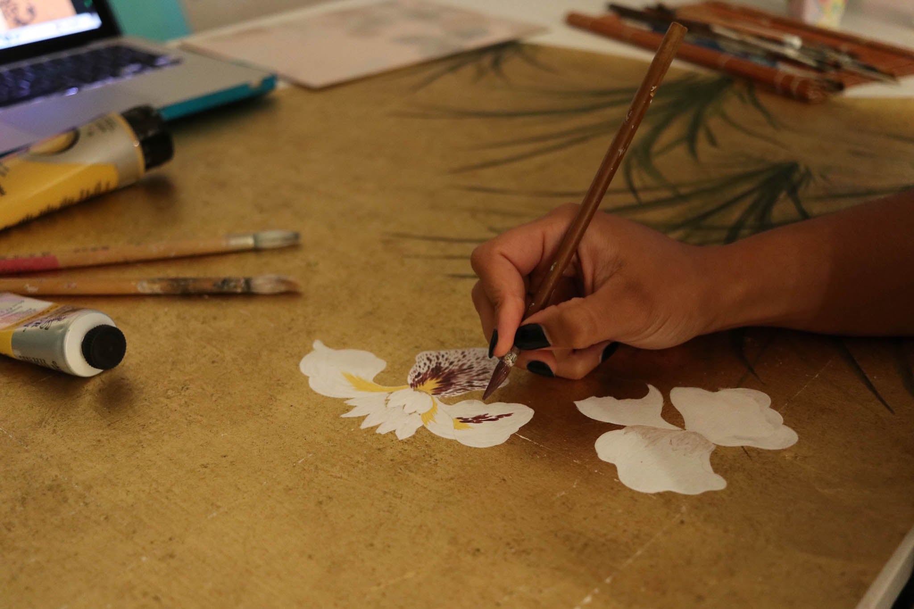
Query: What does the wooden paintbrush @ x=598, y=187 measure lengthwise? Round it.
Result: 7 inches.
Query: Camera-to-wooden paintbrush @ x=598, y=187 range? Round it.
Result: 19 inches.
